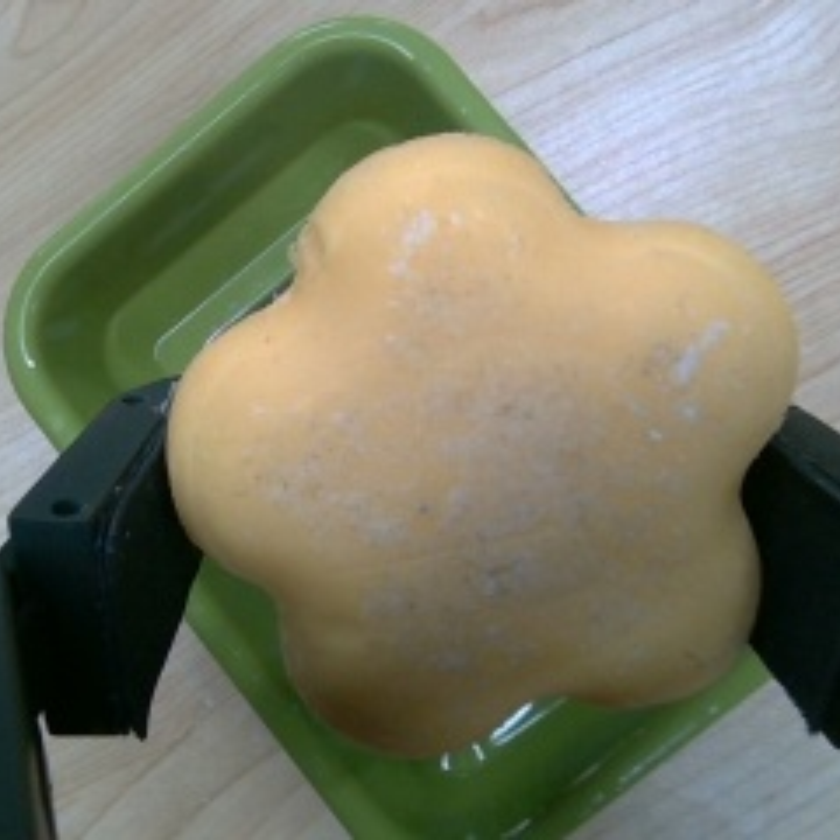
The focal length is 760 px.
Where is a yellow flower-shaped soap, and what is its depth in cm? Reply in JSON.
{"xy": [467, 432], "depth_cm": 6.9}
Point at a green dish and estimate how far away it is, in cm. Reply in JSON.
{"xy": [169, 257], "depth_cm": 14.3}
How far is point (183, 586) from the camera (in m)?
0.089
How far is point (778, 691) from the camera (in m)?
0.147
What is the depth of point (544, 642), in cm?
7.5
